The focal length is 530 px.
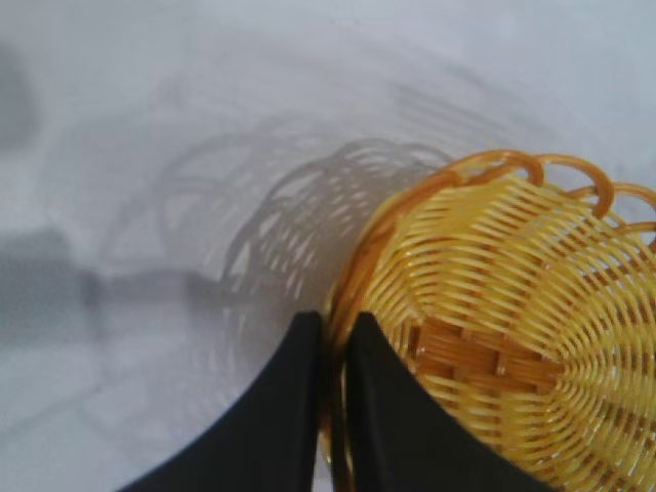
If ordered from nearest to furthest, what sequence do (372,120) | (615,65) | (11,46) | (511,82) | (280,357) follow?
(280,357), (11,46), (372,120), (511,82), (615,65)

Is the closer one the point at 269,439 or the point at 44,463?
the point at 269,439

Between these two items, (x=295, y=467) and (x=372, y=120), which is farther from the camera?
(x=372, y=120)

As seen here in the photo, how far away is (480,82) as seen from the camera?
0.220 m

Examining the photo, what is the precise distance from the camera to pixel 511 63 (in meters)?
0.232

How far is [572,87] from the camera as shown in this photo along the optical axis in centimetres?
25.7

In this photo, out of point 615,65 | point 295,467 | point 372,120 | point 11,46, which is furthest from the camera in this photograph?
point 615,65

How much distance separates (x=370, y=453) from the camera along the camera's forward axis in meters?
0.072

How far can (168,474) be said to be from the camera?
0.063m

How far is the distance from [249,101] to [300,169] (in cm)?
2.6

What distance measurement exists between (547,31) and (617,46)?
0.060 meters

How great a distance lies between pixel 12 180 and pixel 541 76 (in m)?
0.216

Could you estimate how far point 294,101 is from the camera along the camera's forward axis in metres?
0.167

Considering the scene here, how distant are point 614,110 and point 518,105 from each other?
0.256 feet

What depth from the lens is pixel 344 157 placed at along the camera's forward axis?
0.179 metres

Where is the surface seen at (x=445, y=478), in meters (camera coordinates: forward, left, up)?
(0.063, -0.013, -0.029)

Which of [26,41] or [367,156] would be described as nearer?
[26,41]

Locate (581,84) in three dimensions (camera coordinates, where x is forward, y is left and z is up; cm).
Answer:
(26.2, -12.1, 7.3)

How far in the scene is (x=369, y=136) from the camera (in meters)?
0.185

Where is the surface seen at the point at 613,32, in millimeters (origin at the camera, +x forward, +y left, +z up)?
(278, -145, 104)

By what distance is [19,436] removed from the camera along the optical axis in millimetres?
126

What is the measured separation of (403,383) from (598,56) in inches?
9.67

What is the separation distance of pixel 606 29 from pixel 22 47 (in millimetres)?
267
